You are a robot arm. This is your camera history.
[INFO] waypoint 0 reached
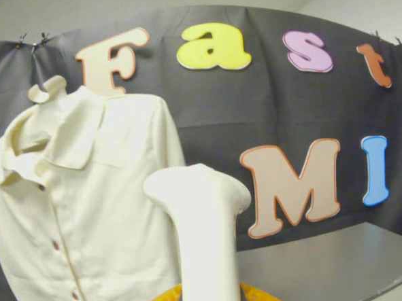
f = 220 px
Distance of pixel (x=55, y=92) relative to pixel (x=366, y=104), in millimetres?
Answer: Somewhere around 936 millimeters.
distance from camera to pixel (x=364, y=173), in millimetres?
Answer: That's 650 millimeters.
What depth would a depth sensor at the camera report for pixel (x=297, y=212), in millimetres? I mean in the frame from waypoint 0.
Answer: About 631 millimeters from the camera.
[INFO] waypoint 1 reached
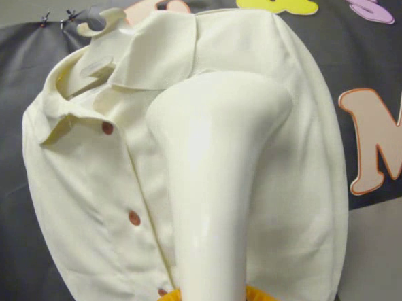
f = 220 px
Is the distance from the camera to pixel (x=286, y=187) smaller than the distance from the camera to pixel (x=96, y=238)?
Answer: yes
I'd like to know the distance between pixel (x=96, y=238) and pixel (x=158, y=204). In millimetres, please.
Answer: It's about 93 millimeters.
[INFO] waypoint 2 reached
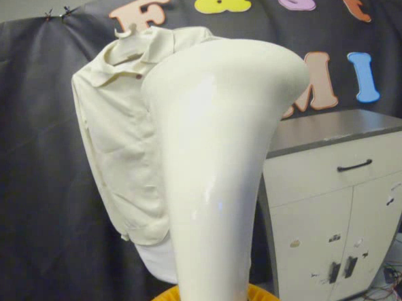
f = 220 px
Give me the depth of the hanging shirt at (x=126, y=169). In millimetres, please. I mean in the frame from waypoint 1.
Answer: 185 millimeters.
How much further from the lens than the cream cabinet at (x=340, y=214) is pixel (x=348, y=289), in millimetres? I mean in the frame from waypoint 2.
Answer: Roughly 93 millimeters farther from the camera.
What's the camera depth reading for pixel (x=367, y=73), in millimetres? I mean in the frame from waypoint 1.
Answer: Close to 396 millimeters.
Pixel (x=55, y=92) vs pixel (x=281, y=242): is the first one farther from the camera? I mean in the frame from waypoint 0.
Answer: no
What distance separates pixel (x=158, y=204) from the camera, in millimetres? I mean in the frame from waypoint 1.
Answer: Approximately 180 millimeters.
